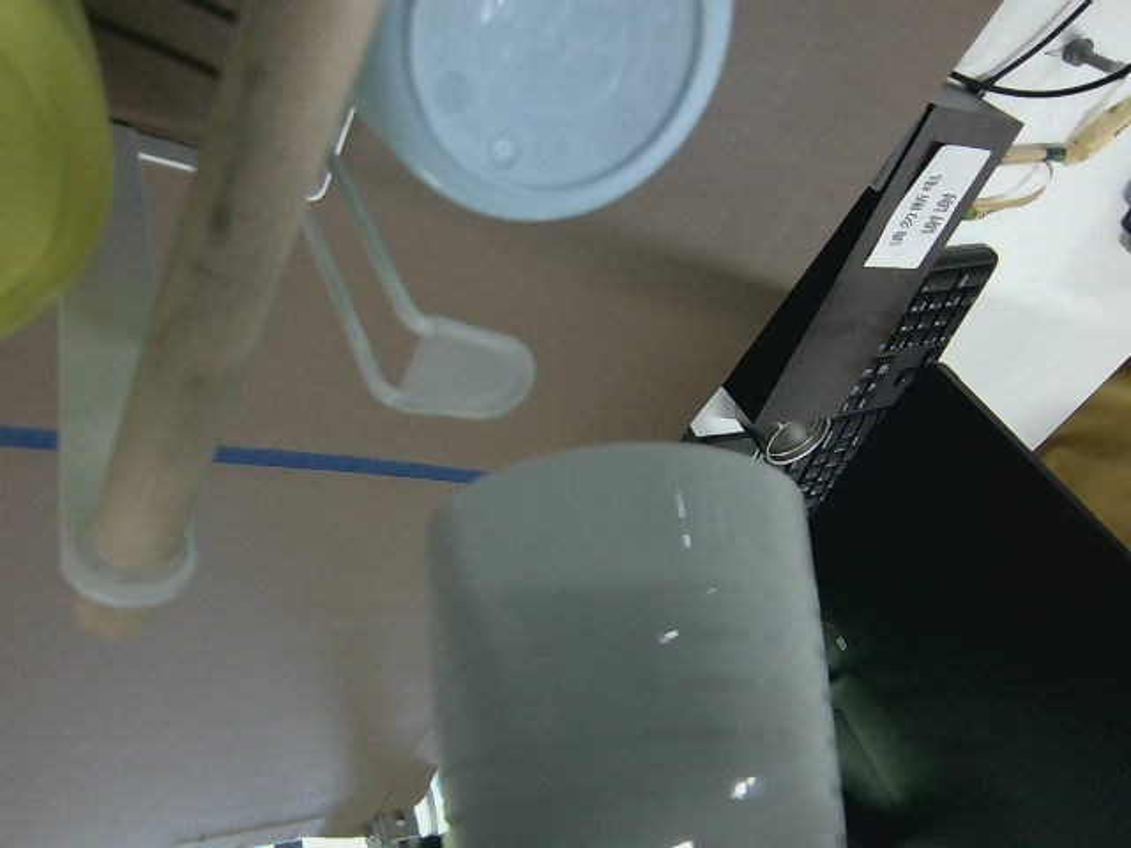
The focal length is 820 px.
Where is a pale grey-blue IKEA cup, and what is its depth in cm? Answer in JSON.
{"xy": [637, 656], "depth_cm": 11.7}
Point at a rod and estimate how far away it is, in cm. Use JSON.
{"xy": [214, 301], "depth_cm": 10.4}
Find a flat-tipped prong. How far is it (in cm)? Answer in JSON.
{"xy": [451, 375], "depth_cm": 15.0}
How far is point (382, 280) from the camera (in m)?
0.31
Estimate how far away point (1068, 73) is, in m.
0.55
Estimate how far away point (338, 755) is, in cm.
57.0
